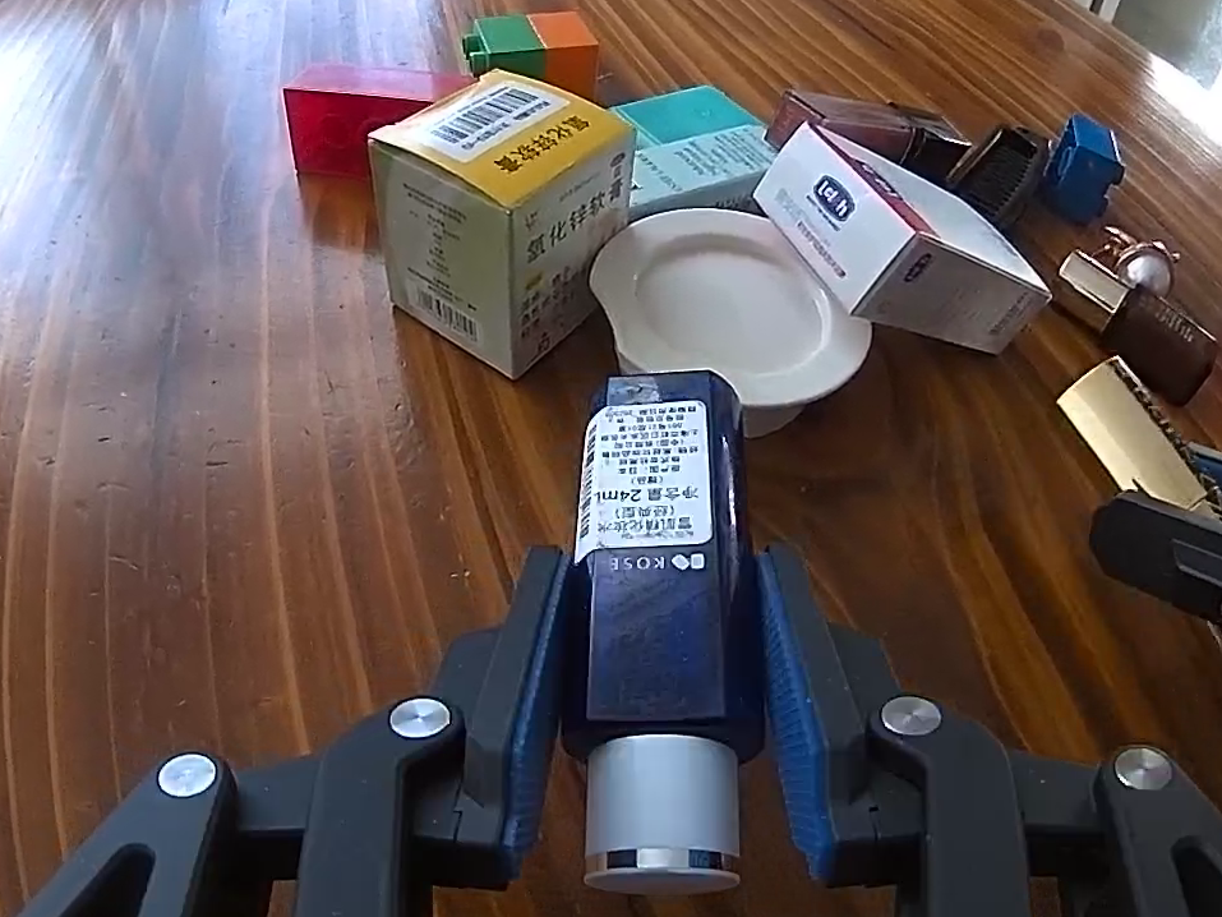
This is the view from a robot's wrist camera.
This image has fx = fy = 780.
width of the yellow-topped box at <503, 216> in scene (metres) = 0.055
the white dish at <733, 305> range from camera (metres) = 0.183
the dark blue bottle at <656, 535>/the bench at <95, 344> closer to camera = dark blue bottle
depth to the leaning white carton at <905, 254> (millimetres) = 156
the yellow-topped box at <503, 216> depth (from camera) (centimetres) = 14.7
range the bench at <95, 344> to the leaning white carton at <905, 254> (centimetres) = 20.4
